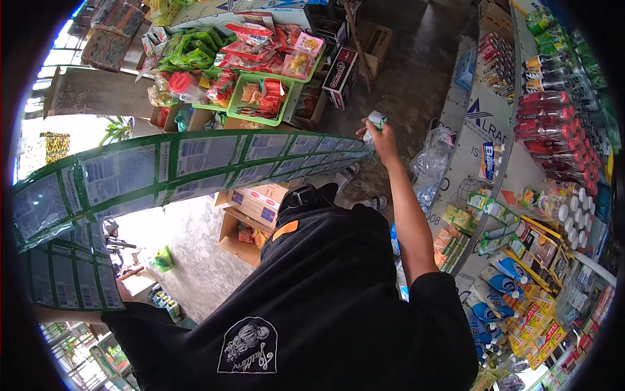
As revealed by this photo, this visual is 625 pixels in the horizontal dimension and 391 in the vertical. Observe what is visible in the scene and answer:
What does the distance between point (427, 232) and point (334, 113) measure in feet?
3.945

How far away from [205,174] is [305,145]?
0.180 m

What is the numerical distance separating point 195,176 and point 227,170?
4.3 centimetres

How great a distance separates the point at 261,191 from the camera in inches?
49.99

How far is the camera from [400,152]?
1.357m

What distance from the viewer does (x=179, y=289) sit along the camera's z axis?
204.3cm

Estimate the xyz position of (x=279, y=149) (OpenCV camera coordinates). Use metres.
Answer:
(-0.058, -0.070, 0.266)

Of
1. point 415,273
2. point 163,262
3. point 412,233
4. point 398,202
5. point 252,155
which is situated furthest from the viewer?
point 163,262

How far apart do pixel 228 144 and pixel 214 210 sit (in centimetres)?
185.7

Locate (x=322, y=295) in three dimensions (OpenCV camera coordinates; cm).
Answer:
(0.1, 14.0, 27.1)

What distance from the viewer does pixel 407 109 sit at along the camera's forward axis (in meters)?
1.283

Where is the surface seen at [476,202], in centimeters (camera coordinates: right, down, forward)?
(47.8, 0.9, 48.4)

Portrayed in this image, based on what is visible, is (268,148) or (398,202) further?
(398,202)

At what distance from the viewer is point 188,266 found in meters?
1.995

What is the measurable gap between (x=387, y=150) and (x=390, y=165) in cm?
4.0

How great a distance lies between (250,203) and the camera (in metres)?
1.293

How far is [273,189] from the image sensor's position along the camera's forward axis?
125.0 centimetres

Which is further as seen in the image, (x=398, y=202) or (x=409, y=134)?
(x=409, y=134)

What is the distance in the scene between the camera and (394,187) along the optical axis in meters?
0.479

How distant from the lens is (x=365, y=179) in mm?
1455

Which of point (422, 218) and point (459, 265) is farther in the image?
point (459, 265)

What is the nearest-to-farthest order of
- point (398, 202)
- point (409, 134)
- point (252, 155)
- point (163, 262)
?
1. point (252, 155)
2. point (398, 202)
3. point (409, 134)
4. point (163, 262)

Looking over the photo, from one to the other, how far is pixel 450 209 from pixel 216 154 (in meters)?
0.969
